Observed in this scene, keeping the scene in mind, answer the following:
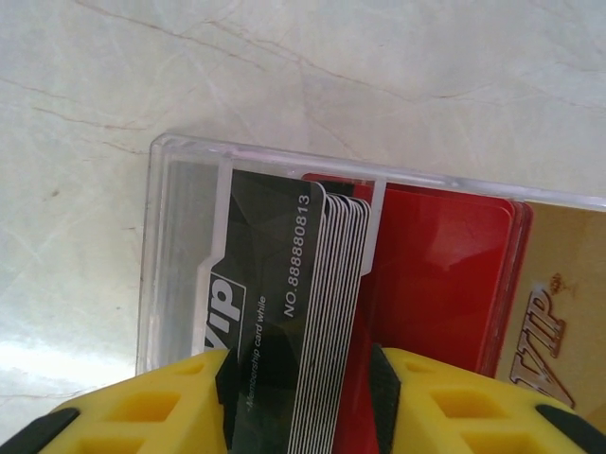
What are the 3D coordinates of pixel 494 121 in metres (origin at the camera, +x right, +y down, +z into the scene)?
(0.078, -0.043, 0.147)

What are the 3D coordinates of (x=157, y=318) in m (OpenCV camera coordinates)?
(-0.047, 0.030, 0.124)

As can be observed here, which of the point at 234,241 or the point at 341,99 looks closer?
the point at 234,241

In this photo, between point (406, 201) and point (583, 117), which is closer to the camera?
point (406, 201)

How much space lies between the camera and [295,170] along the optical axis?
0.417 ft

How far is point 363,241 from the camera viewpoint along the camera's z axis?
3.20 inches

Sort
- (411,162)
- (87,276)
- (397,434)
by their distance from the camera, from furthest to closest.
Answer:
(411,162), (87,276), (397,434)

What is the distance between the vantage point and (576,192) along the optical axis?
0.547 ft

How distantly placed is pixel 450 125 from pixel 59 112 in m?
0.13

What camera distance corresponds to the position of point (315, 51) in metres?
0.12

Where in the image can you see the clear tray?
[181, 246]

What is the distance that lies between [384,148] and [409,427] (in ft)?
0.32

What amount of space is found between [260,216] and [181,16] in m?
0.07

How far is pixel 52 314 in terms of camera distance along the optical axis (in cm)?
11.5

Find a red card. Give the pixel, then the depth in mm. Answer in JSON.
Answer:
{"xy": [436, 274], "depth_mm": 87}

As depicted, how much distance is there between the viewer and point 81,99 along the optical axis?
0.348 feet

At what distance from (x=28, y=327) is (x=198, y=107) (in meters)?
0.09

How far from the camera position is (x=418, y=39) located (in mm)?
131

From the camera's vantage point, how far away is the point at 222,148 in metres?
0.12
